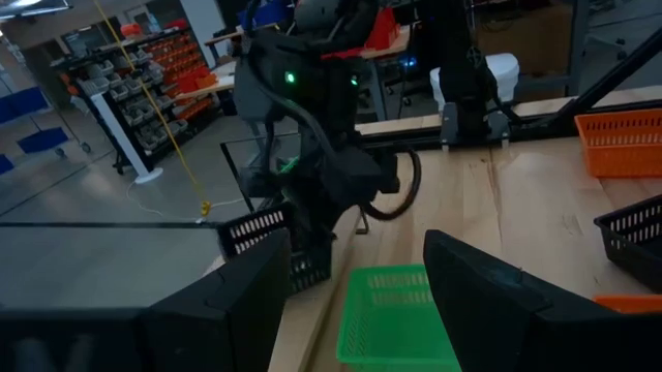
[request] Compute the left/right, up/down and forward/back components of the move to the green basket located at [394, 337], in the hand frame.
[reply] 5.5 cm right / 21.8 cm down / 18.8 cm forward.
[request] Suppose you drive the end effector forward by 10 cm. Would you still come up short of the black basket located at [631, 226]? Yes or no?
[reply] Yes.
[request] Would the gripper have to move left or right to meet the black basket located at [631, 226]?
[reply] Right.
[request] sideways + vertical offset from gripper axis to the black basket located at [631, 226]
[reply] 31.7 cm right / 10.8 cm down.
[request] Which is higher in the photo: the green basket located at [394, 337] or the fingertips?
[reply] The fingertips.
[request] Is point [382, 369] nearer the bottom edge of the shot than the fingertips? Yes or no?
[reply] Yes.
